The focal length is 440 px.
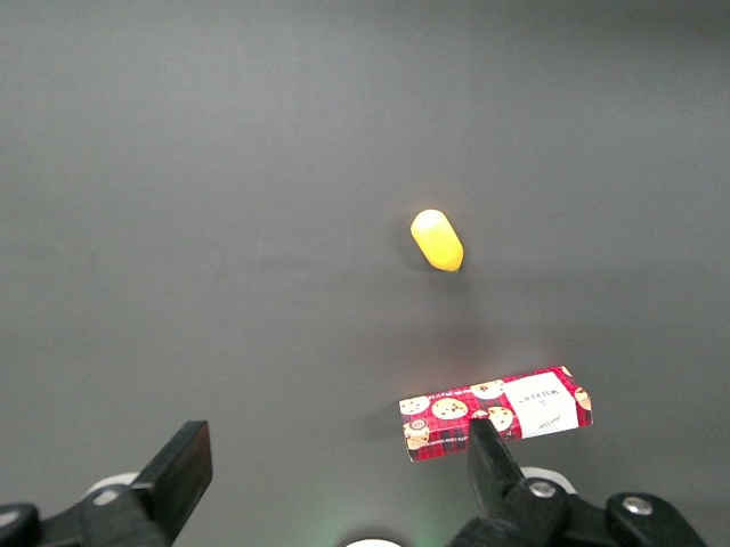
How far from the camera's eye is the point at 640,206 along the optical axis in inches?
22.55

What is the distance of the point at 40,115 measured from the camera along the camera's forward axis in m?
0.544

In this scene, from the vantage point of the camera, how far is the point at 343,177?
1.840 feet

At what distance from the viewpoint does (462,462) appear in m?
0.698

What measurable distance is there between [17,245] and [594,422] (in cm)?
85.1

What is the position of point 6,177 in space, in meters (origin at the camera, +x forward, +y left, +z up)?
(0.528, 0.434, 0.123)

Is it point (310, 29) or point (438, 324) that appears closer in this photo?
point (310, 29)

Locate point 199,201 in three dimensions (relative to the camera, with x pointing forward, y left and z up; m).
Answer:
(0.567, 0.218, 0.101)

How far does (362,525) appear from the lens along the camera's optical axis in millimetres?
682

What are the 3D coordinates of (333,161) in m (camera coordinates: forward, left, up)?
(0.556, 0.043, 0.149)

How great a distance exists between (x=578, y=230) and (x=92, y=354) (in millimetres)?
681

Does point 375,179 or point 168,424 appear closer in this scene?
point 375,179

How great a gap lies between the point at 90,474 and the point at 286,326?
15.74 inches

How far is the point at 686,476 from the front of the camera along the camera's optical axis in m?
0.659

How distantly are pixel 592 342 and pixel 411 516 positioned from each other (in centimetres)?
37.5

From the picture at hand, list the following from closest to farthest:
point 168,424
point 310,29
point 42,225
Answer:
1. point 310,29
2. point 42,225
3. point 168,424

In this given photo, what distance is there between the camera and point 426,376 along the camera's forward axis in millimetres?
622

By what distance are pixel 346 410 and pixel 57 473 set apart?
0.443 metres

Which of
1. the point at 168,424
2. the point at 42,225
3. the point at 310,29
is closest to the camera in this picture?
the point at 310,29

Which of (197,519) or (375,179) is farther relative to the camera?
(197,519)

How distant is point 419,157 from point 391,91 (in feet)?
0.281

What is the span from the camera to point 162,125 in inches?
21.48

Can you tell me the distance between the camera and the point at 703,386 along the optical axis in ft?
2.053
